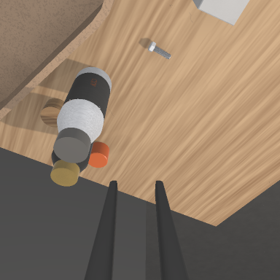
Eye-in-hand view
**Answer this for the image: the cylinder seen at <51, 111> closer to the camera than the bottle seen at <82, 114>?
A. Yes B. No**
B

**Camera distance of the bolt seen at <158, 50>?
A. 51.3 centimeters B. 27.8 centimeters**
B

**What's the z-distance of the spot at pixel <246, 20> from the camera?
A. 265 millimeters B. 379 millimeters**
A

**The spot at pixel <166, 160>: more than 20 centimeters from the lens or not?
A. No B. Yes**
B

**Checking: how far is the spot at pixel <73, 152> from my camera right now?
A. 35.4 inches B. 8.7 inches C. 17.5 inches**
B

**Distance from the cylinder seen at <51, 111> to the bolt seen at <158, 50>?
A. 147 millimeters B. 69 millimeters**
A

